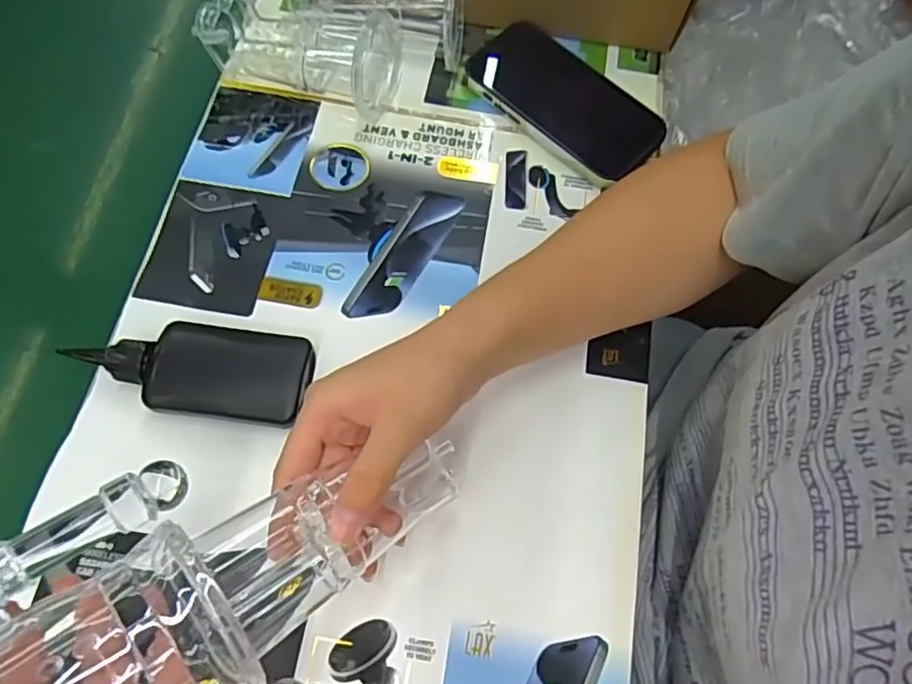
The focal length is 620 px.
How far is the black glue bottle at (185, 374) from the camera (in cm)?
37.5
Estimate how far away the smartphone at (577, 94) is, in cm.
47.5
